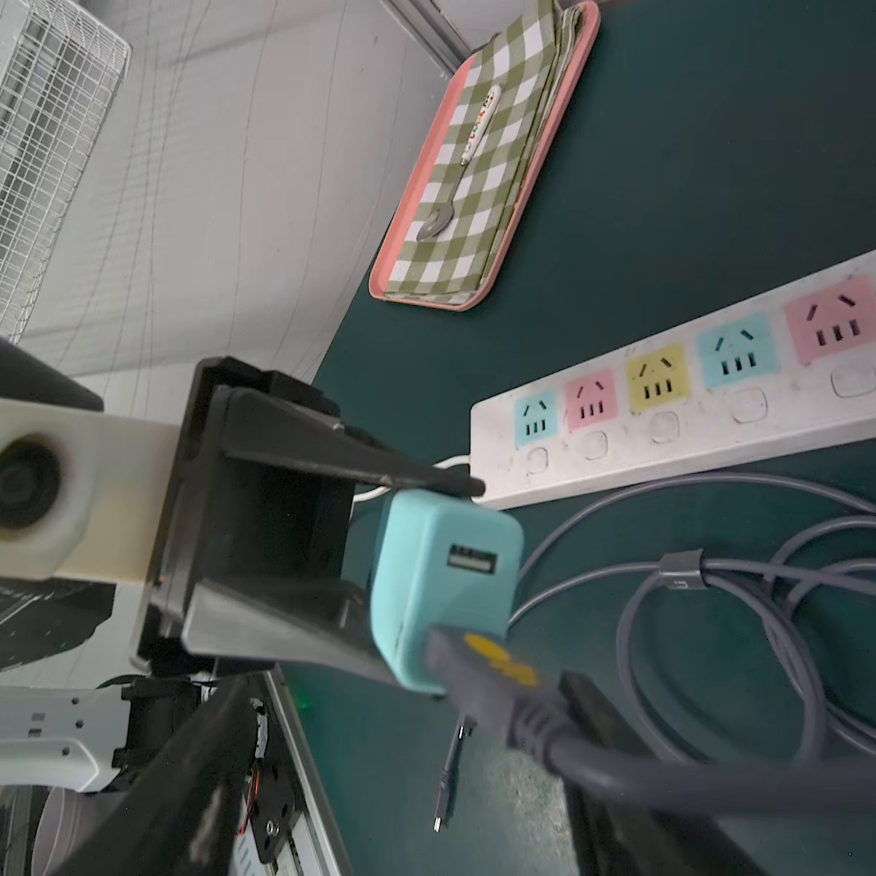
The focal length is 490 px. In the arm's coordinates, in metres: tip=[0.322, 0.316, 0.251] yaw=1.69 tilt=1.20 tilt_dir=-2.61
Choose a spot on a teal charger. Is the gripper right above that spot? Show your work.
Teal charger: at (450, 545)
Spot straight below the gripper: (755, 741)
Offset right in the picture ~ 0.007 m, after correcting for the viewing angle (in raw pixels, the point is left of the landing spot)
Offset up in the picture ~ 0.031 m
Picture right, in the arm's axes = (cos(yaw), sin(yaw)) = (cos(1.69), sin(1.69)) = (-0.119, 0.993)
Picture up, in the arm's axes = (-sin(yaw), cos(yaw)) = (-0.993, -0.119)
Move = offset right * picture right + offset up * picture up = 0.007 * (-0.119, 0.993) + 0.031 * (-0.993, -0.119) = (-0.032, 0.003) m
Target = tip + move = (0.322, 0.316) + (-0.032, 0.003) = (0.290, 0.319) m
Length of the move = sqrt((-0.032)**2 + 0.003**2) = 0.032 m
Lined up (within 0.02 m)? 0.032 >= 0.02, so no
